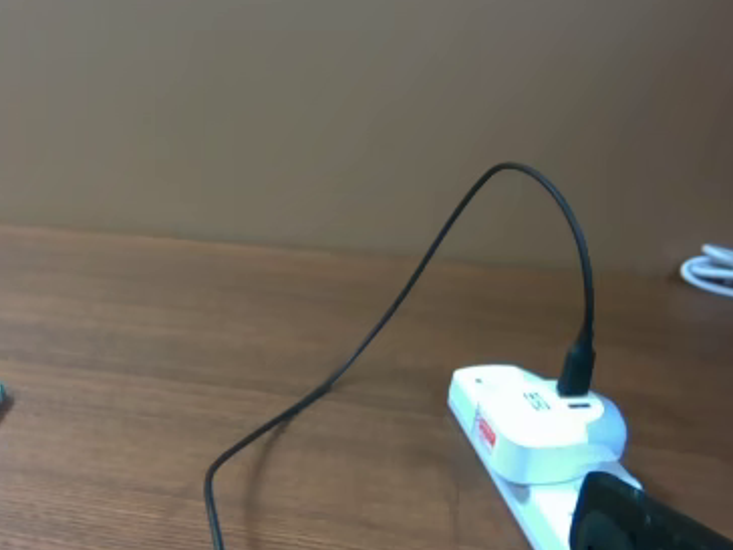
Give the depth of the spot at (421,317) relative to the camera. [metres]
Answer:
0.534m
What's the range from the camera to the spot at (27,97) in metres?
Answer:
0.560m
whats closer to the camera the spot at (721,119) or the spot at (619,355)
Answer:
The spot at (619,355)
